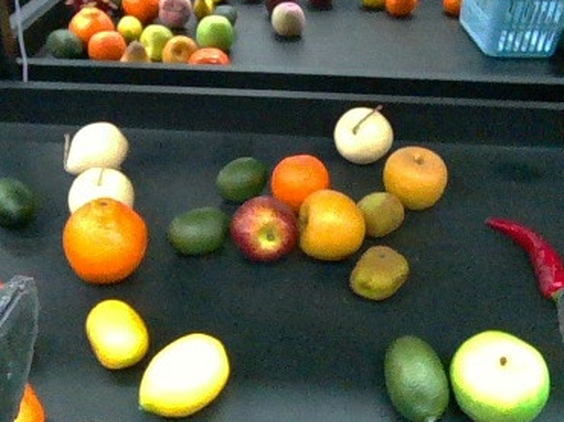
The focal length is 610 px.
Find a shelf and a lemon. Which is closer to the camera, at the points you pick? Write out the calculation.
Shelf: at (291, 326), depth ≈ 67.4 cm
Lemon: at (183, 375), depth ≈ 55.2 cm
Depths: 55.2 < 67.4
Answer: lemon
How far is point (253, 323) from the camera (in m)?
0.68
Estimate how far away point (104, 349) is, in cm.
60.0
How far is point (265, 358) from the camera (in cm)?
63.7
